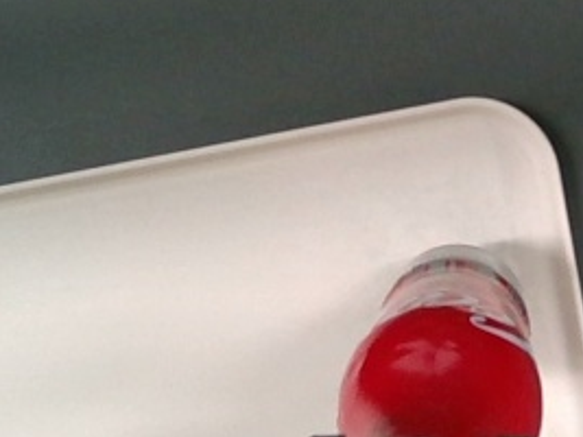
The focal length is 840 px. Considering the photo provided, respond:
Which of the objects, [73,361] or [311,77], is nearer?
[311,77]

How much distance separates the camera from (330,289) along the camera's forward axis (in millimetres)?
352

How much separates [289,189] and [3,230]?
0.124 meters

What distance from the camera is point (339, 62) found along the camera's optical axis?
0.347 metres

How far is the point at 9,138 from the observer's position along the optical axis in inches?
15.09

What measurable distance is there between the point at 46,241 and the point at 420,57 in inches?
6.88

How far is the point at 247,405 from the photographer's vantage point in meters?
0.362

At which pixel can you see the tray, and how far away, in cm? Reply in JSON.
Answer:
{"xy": [38, 346], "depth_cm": 38.3}

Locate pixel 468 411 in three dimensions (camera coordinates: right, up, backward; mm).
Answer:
(37, -41, -175)

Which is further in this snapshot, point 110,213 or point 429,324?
point 110,213

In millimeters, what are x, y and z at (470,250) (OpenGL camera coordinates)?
(70, -12, -323)

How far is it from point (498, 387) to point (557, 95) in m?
0.178

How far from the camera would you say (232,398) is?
36.4cm

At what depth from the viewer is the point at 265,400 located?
0.360 metres

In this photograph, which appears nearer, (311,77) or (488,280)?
(488,280)

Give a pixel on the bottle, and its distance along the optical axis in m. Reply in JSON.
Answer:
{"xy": [433, 370], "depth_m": 0.183}

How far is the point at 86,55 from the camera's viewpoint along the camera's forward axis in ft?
1.225

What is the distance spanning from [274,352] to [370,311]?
1.72 inches

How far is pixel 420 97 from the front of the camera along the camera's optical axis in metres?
0.340
